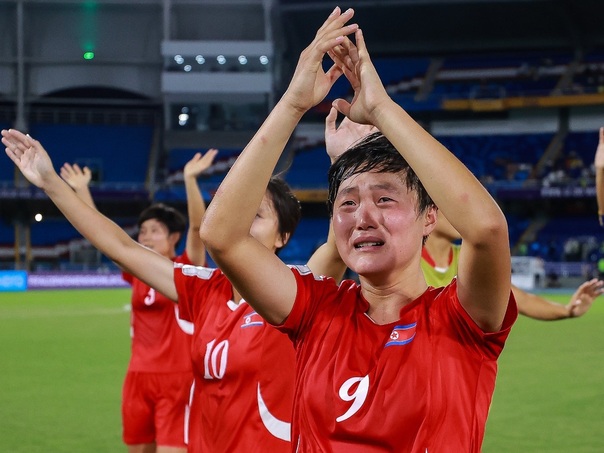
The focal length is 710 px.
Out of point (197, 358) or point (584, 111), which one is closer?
point (197, 358)

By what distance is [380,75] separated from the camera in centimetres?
3848

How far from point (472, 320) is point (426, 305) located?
0.19 meters

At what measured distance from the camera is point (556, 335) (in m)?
14.4

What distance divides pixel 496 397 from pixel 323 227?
94.4ft

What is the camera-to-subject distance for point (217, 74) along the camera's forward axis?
37366mm

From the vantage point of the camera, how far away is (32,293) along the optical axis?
26.6 metres

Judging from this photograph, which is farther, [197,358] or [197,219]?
[197,219]

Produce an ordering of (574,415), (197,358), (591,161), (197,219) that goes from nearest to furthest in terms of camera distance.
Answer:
(197,358), (197,219), (574,415), (591,161)

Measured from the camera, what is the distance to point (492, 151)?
37.6 metres

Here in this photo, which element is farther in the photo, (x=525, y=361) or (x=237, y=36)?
(x=237, y=36)

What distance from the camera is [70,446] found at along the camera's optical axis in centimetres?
639

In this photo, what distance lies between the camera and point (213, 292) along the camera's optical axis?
10.5 ft

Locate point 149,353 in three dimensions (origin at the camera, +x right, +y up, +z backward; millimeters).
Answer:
(-1056, -879, -4908)

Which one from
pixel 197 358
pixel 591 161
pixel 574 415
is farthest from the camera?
pixel 591 161

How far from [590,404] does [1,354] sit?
9090 millimetres

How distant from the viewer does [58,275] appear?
29.8m

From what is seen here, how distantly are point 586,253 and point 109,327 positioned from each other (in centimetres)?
2292

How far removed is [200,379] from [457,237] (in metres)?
1.94

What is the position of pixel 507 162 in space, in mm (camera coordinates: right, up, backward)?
(10801, 3379, -37041)

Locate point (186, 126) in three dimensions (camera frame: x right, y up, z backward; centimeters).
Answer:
(-620, 537, -3794)

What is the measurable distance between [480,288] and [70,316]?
1709 cm

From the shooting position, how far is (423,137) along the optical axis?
1642mm
